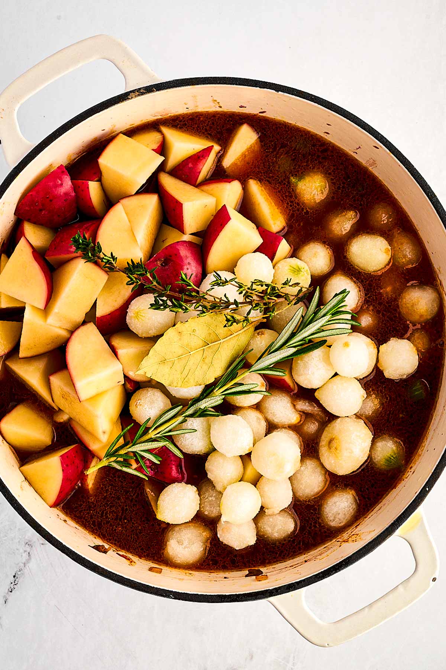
Input: I want to know how far the bay leaf is from the camera.
A) 41 cm
B) 85 cm
Output: A
Input: From the viewpoint of this shot, is the rosemary sprig located at (232,382) under 90 cm away?
A) Yes
B) No
Output: A
Input: Tell me the distance from the camera to the red potato located at (92,363).
A) 73 cm
B) 24 cm
C) 41 cm
D) 128 cm
Output: C
Input: Need depth of the pot handle located at (375,608) from the camera.
A) 43 cm
B) 95 cm
C) 207 cm
Output: A
Input: distance from camera to point (19,468)?
A) 68 cm
B) 104 cm
C) 45 cm
Output: C
Input: Tell me how far it is between the pearl onion located at (345,445) and the rosemary sprig located at (232,382).
A) 7 cm
B) 13 cm
C) 4 cm
D) 2 cm
Output: A
Input: Less than 30 cm from the camera: is that where the pearl onion located at (345,445) is?
A) Yes
B) No
Output: B
Input: Depth to point (287,218), please.
A) 46 cm
B) 71 cm
Output: A
